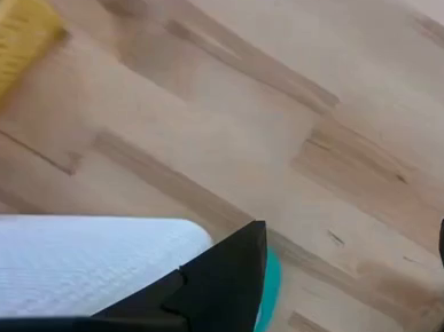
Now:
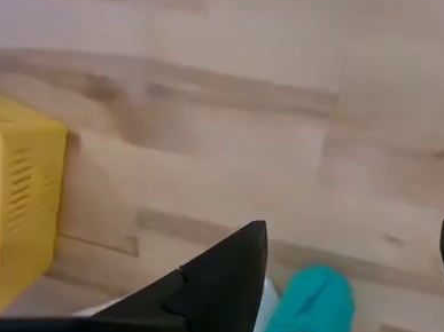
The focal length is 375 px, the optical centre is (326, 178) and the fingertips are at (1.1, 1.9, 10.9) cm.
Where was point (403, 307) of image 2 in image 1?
[320, 300]
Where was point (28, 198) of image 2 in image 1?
out of view
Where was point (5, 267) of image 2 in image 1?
out of view
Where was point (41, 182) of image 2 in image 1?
[8, 59]
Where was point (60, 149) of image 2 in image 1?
[44, 38]
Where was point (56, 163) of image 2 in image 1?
[30, 49]
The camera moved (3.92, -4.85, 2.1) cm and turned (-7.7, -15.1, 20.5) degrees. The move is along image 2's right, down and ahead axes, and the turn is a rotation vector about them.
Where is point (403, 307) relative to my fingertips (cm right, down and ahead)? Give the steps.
Same point in image 1: (320, 300)
Lens distortion: small
Without the rotation = (320, 300) rotated by (7.7, 15.1, -20.5) degrees = (453, 228)
Parallax in y = 228 − 307 = -79 px
Pixels from centre = 228 − 178 = 50 px
Depth = (focal length × move down − pixels from centre × move ahead) / parallax = (375 × (-4.85) − 50 × 2.1) / (-79) = (-1818.75 − 105) / (-79) = -1923.75 / (-79) = 24.4 cm
Right of the camera = (x − centre x) × depth / focal length = (403 − 326) × 24.4 / 375 = 5.0 cm
Down from the camera = (y − centre y) × depth / focal length = (307 − 178) × 24.4 / 375 = 8.4 cm
Offset = (right, down, depth) − fingertips = (5.0, 8.4, 24.4) − (1.1, 1.9, 10.9) = (3.9, 6.5, 13.5) cm
Between the fingers? no
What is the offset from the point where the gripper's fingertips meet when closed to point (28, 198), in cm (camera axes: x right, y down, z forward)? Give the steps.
Same point in image 1: out of view, so can't triangulate
Estimated depth ≈ 24.4 cm
Right of the camera ≈ -19.7 cm
Down from the camera ≈ 1.3 cm
Offset = (right, down, depth) − fingertips = (-19.7, 1.3, 24.4) − (1.1, 1.9, 10.9) = (-20.8, -0.6, 13.5) cm
Between the fingers? no
